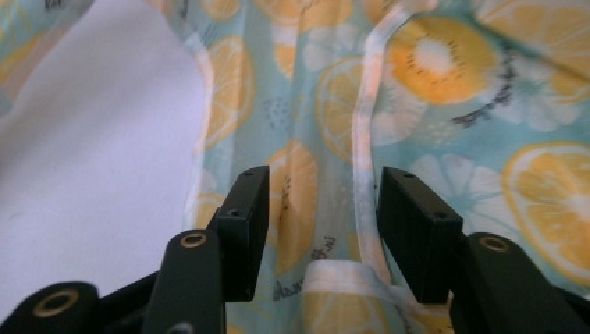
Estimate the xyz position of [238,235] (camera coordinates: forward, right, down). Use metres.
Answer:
(0.068, -0.013, 0.016)

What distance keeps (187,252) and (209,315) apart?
0.015 meters

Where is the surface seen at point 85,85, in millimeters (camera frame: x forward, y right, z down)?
(134, -93, -36)

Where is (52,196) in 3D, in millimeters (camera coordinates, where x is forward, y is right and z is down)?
(126, -101, 13)

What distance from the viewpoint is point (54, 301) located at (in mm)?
52

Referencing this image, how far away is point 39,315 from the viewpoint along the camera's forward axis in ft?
0.162

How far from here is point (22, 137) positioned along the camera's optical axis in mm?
125

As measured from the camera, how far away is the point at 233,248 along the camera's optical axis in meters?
0.069

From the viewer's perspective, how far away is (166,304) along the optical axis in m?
0.051

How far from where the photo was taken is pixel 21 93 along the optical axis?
0.444 feet

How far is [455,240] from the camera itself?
0.221 feet

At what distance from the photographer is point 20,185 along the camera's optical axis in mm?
126

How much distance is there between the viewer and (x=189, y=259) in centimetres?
6.0
